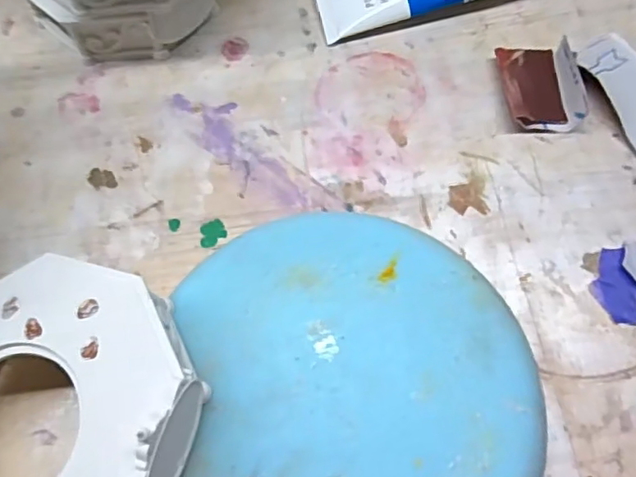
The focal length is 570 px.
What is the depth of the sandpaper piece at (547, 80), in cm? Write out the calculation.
Edges: (536, 48), (548, 132)
Physical size ≈ 4.8 cm
Size in the image = √((548 - 536)² + (132 - 48)²) = 85 px
Distance = focal length × physical size / size in the image = 570 × 4.8 / 85 = 32.2 cm
